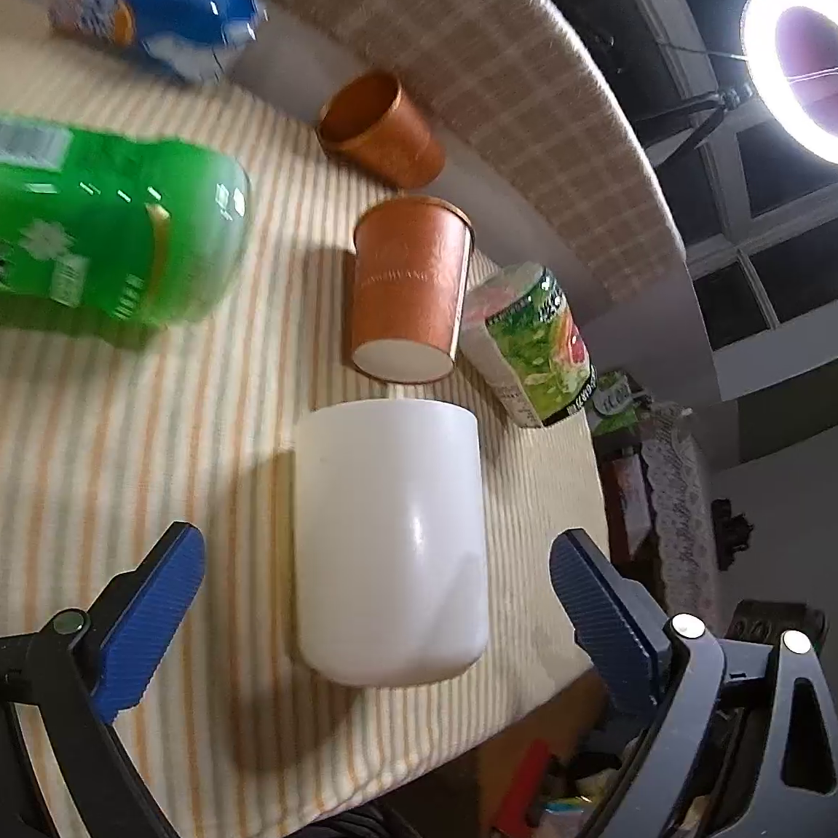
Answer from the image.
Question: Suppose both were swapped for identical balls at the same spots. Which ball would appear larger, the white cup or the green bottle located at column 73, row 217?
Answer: The green bottle.

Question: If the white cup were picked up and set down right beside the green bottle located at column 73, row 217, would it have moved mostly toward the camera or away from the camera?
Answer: Toward the camera.

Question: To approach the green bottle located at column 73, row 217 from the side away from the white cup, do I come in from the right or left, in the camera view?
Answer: Left.

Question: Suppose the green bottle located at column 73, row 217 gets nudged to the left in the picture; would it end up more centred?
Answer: No.

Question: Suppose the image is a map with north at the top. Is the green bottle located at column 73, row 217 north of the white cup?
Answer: Yes.

